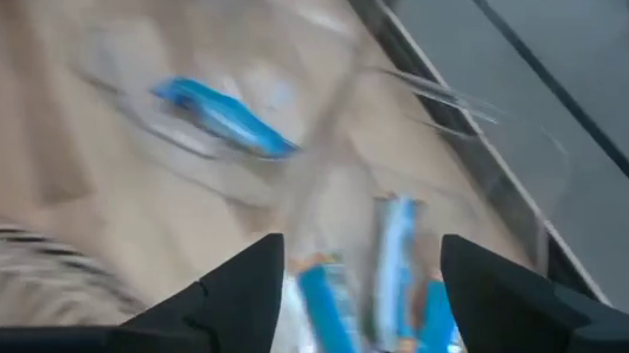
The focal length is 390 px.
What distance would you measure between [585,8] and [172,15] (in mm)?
2437

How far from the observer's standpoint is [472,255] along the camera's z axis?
8.9 centimetres

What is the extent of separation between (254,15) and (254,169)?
0.193 metres

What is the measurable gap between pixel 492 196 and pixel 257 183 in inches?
8.73

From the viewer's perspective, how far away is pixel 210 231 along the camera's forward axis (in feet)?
1.013

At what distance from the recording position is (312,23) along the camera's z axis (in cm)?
43.6

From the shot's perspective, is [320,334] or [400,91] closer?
[320,334]

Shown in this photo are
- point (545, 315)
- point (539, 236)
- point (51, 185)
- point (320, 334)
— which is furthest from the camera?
point (539, 236)

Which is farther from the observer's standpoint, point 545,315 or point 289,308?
point 289,308

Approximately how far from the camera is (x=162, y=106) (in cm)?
35.4

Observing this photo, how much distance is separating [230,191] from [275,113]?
9.1cm

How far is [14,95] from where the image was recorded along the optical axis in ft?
1.113

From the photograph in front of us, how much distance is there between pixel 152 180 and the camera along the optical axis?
321 mm

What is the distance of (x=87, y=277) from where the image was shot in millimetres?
275

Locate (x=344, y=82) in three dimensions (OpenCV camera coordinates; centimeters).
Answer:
(3.1, -9.8, 40.2)

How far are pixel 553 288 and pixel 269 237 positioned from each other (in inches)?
2.60

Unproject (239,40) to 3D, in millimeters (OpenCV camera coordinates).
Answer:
(-77, -141, 407)

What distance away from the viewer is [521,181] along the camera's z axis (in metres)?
0.372

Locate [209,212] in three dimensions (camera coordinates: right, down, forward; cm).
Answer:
(-8.5, 2.9, 31.6)

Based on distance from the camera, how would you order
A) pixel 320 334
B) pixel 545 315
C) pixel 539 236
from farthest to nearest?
pixel 539 236 > pixel 320 334 > pixel 545 315

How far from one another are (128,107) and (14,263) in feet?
0.495

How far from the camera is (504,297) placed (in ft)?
0.244

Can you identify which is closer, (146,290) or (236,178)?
(146,290)
